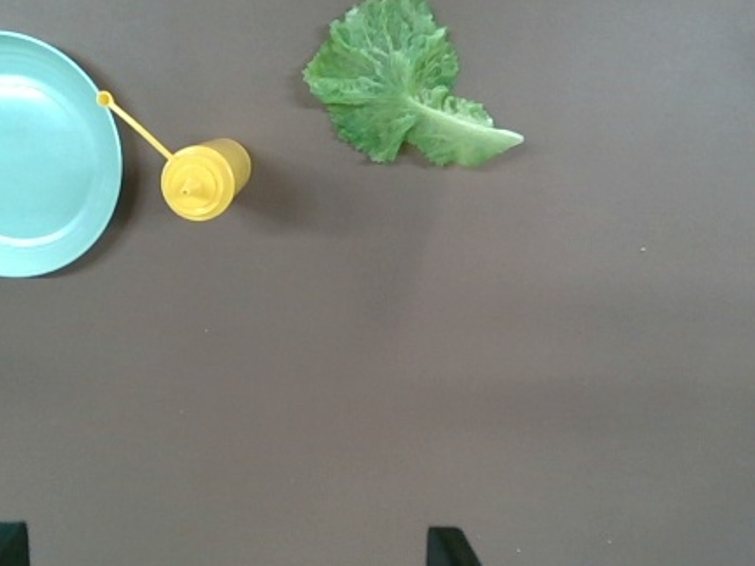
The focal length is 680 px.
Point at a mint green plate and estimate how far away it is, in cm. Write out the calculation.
Location: (4, 162)
Edges: (4, 32), (4, 275)
Size in the image = 275 - 32 = 243 px
Actual size ≈ 19.8 cm
Depth = focal length * actual size / size in the image = 680 * 19.8 / 243 = 55.4 cm
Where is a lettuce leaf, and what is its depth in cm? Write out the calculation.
Location: (382, 72)
Edges: (345, 15), (450, 164)
Size in the image = sqrt((450 - 345)^2 + (164 - 15)^2) = 182 px
Actual size ≈ 14.3 cm
Depth = focal length * actual size / size in the image = 680 * 14.3 / 182 = 53.4 cm
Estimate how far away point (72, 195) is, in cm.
57.5
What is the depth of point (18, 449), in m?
0.647
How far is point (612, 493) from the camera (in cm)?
62.3
